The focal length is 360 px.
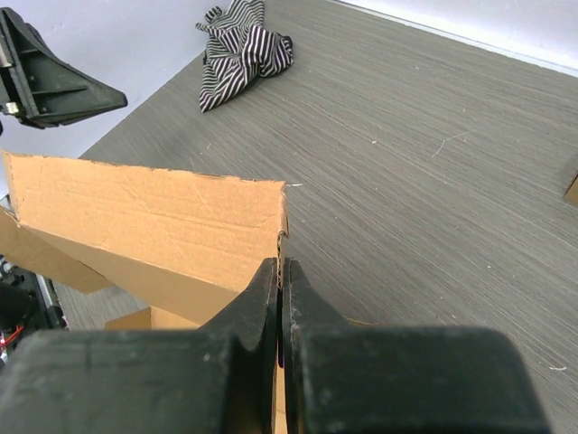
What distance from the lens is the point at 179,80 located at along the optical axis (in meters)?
0.717

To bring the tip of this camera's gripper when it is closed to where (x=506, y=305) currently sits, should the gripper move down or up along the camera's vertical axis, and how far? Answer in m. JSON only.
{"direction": "down", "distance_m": 0.063}

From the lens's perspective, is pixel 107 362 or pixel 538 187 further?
pixel 538 187

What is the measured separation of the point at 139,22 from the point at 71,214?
0.615 meters

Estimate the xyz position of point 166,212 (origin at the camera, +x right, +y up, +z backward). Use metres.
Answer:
(-0.064, 0.005, -0.192)

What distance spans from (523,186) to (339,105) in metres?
0.272

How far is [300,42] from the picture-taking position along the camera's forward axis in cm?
64.3

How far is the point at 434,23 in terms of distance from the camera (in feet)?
1.812

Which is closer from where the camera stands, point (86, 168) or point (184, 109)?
point (86, 168)

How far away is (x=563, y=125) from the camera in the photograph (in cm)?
40.4

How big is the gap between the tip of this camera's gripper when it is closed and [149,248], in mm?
88

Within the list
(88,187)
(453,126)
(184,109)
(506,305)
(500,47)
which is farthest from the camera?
(184,109)

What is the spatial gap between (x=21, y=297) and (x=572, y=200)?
0.713m

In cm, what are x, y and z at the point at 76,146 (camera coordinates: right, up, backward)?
(-44.0, 15.7, -74.4)

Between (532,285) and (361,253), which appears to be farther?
(361,253)

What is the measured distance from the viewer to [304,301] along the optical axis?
9.6 cm

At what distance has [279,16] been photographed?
0.709 metres

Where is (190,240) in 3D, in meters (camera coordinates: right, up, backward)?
(-0.049, -0.010, -0.184)

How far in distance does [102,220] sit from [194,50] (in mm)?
659

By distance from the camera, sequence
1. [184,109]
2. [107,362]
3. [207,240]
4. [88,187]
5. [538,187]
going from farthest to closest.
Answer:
[184,109]
[538,187]
[88,187]
[207,240]
[107,362]

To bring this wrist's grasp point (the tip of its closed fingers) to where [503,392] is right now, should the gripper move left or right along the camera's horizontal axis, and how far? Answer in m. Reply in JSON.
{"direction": "right", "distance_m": 0.021}

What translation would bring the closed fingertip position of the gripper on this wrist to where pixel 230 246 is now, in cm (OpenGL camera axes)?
(-2.4, 0.6, -2.3)

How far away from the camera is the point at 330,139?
0.509m

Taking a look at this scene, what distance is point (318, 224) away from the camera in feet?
1.473

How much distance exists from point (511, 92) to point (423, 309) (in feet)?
1.006

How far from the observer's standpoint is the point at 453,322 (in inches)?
13.59

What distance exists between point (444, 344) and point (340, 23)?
2.327 feet
